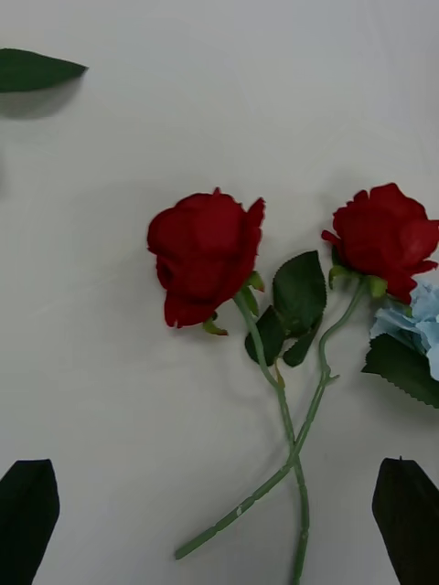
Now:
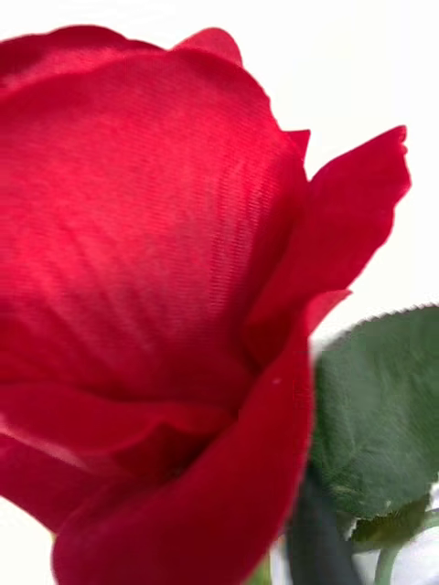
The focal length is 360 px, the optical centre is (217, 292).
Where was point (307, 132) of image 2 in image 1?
[241, 203]
